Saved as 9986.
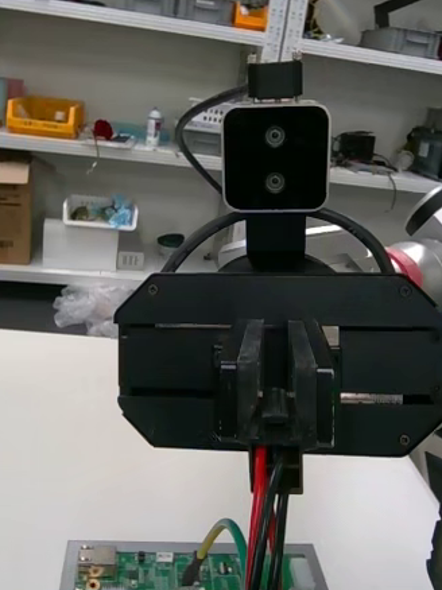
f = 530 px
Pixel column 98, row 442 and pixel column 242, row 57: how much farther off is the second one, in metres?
1.9 m

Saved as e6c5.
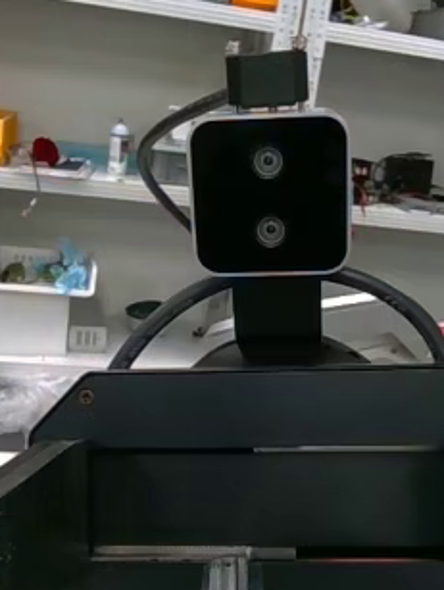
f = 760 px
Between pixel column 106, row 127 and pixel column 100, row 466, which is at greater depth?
Pixel column 106, row 127

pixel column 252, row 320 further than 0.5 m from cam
No

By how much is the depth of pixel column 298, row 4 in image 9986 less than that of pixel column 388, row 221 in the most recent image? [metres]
0.5 m

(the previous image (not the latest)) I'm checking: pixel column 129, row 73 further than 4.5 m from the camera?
No

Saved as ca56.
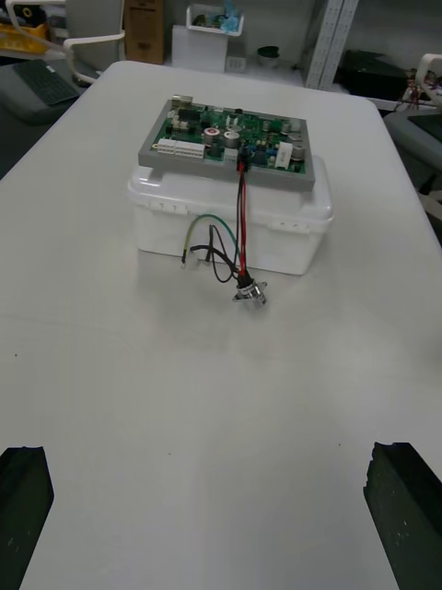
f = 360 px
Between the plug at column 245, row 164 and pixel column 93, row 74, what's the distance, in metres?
1.5 m

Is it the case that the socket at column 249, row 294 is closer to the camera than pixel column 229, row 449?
No

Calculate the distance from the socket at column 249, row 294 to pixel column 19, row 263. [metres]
0.3 m

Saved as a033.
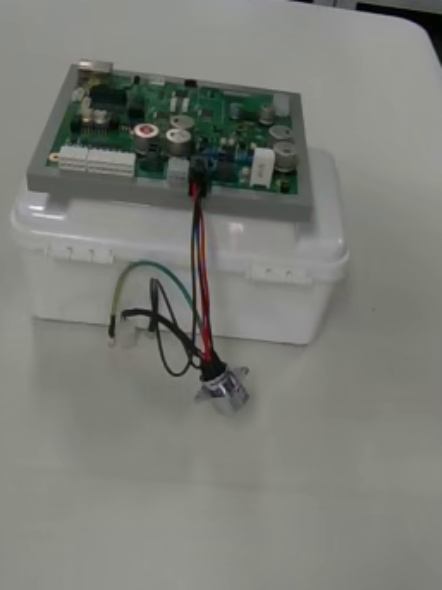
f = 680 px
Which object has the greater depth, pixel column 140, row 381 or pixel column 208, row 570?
Pixel column 140, row 381

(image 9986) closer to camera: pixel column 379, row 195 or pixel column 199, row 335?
Pixel column 199, row 335

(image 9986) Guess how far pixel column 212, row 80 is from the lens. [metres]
2.7 m

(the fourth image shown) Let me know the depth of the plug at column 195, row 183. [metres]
0.5 m

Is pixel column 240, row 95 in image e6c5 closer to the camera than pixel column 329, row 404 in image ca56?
Yes

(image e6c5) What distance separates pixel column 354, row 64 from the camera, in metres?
2.9 m

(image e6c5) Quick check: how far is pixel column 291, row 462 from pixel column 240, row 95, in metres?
0.1 m

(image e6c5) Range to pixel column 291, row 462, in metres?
0.2 m

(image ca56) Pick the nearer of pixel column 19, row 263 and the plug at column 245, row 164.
The plug at column 245, row 164

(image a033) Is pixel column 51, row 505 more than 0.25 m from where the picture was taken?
Yes

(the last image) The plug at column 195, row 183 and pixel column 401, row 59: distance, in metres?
0.7 m

